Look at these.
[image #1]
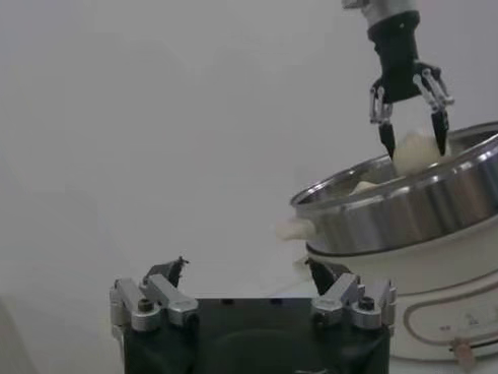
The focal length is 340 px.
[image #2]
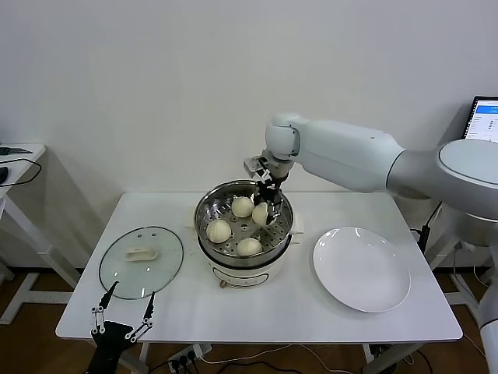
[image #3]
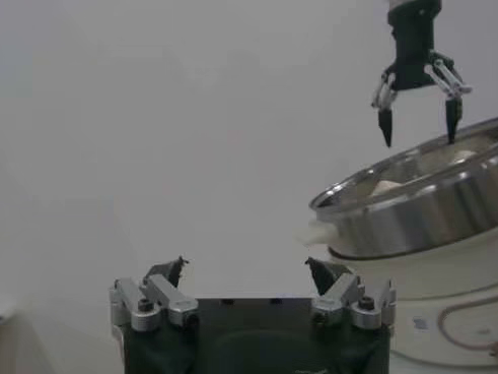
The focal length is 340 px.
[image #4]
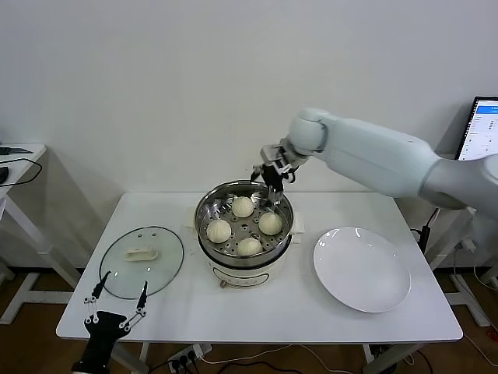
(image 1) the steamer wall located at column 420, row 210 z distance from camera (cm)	35
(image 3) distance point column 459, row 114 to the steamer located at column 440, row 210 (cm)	22
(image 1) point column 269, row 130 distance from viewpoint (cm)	75
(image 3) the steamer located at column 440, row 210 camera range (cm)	34
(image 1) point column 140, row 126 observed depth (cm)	69
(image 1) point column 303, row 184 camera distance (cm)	77
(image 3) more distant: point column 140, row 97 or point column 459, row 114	point column 140, row 97
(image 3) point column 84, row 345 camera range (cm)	67
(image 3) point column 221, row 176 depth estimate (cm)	72
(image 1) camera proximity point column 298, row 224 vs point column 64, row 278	point column 298, row 224
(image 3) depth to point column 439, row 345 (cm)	36
